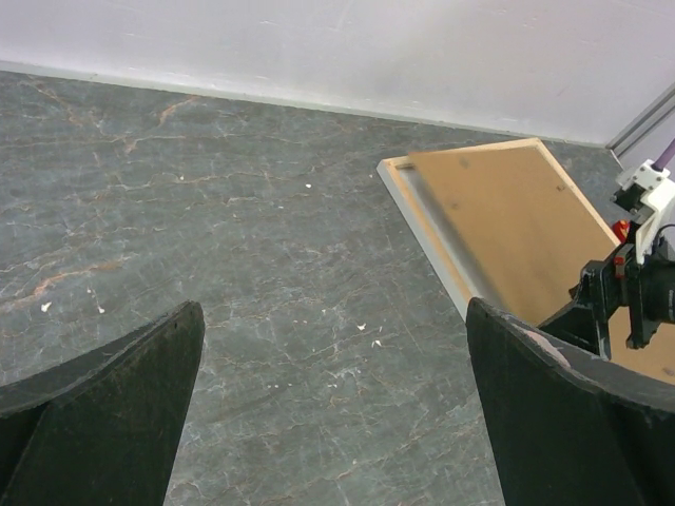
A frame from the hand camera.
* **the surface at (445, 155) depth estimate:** 70.5 cm
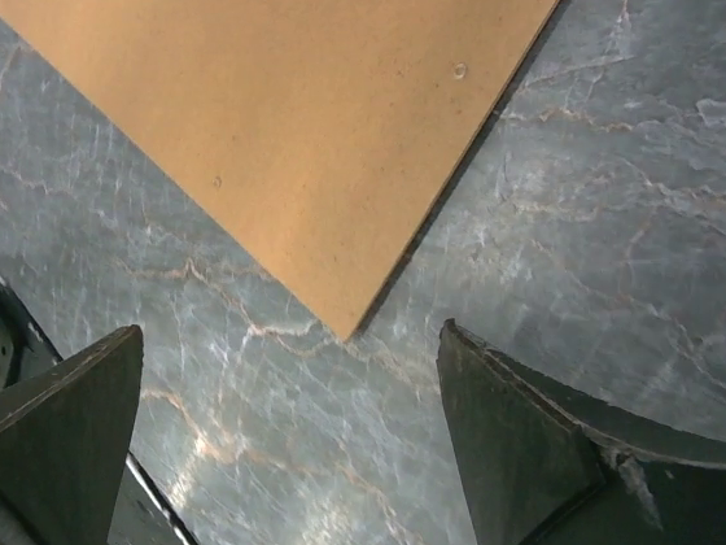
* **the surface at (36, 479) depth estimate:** 8.2 cm
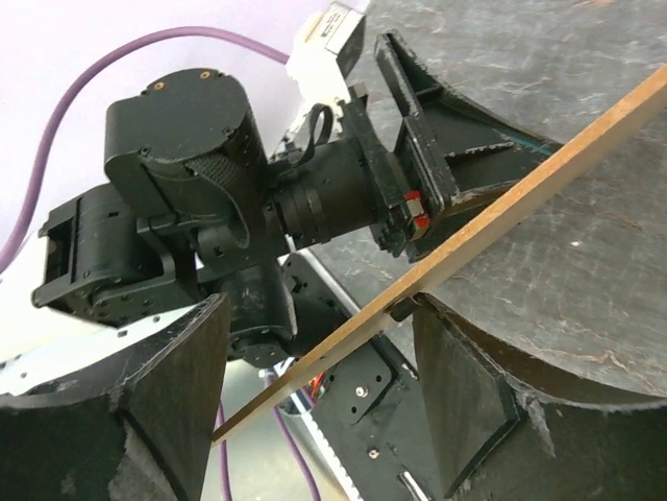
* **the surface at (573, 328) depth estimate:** 31.9 cm
